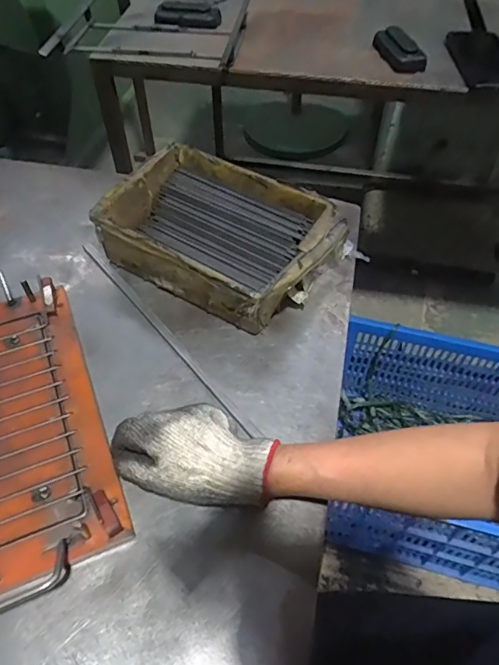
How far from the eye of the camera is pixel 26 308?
56.7cm

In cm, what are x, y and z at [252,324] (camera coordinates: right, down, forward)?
(0.3, -0.9, 55.3)

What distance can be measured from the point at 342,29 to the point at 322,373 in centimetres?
56.6

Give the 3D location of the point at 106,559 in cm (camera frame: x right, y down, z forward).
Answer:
(-12.2, 19.4, 42.7)

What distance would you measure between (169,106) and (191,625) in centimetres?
206.5

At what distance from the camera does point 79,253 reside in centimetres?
63.9

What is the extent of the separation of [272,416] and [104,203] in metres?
0.316

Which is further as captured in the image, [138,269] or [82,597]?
[138,269]

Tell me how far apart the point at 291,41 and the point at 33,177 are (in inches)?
18.36

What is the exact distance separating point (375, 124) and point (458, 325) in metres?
0.853

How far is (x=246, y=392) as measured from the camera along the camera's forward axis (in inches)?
20.59

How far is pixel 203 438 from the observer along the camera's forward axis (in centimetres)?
43.2

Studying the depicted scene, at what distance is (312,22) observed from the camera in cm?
80.9

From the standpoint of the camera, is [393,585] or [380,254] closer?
[393,585]

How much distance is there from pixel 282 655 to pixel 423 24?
973 millimetres

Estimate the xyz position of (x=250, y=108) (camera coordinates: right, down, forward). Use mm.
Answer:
(5, -904, 2016)

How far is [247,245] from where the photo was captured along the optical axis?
60.6 centimetres

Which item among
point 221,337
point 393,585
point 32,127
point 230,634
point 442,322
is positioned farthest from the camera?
point 32,127

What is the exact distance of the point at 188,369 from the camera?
0.538 meters

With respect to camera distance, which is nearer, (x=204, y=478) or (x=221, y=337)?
(x=204, y=478)

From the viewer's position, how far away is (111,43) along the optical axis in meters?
0.819

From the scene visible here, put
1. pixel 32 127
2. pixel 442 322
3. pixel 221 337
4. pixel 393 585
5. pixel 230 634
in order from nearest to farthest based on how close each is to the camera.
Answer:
pixel 230 634
pixel 221 337
pixel 393 585
pixel 442 322
pixel 32 127

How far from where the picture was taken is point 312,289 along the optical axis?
60.9 centimetres
